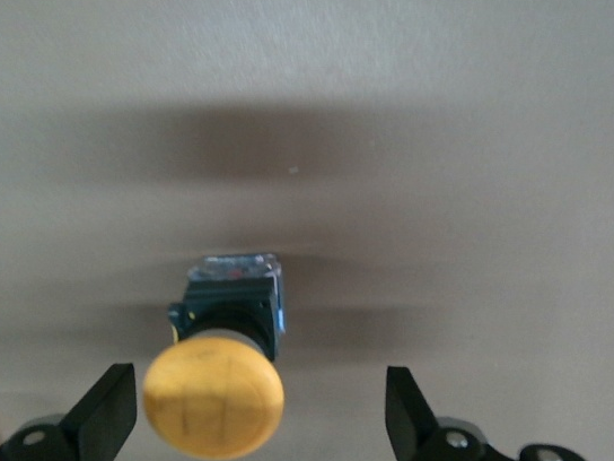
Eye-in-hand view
Say whether the yellow button at pixel x=212, y=390 is less than 3 inches from the pincer tips. -> yes
